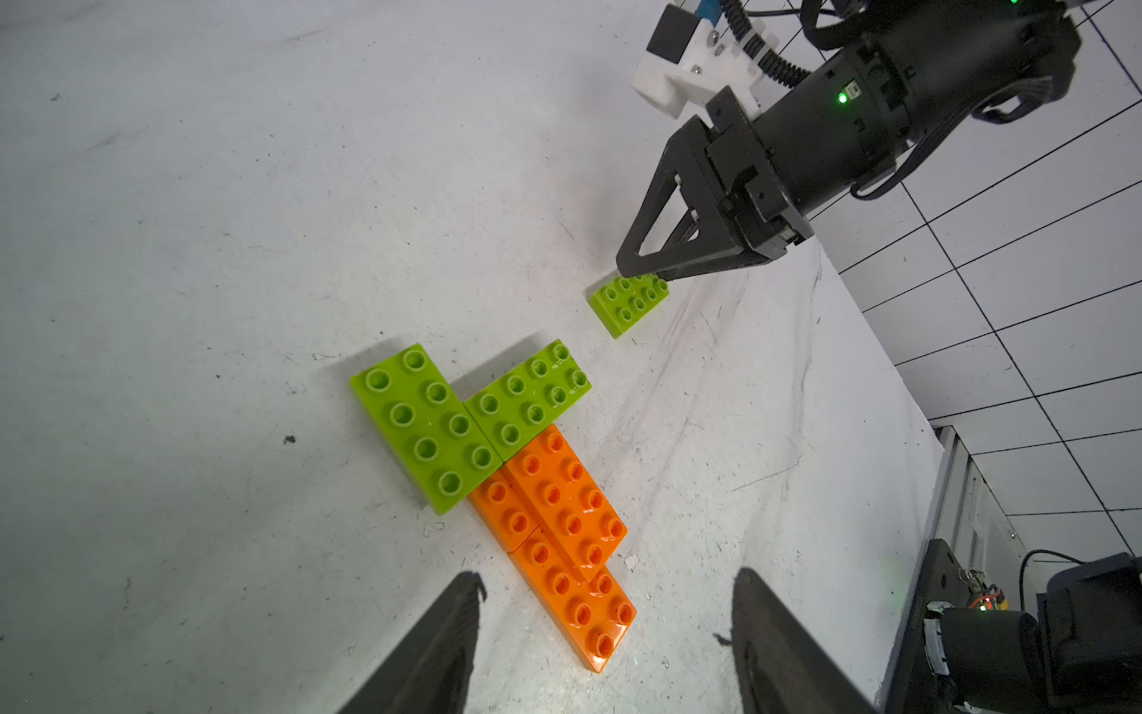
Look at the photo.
> Compute the real length of the lime-green studded plastic brick at (x=406, y=395). Measure in cm.
6.2
> What distance separates the lime-green studded plastic brick at (x=406, y=395) from the green brick at (x=624, y=298) (cm)?
15.6
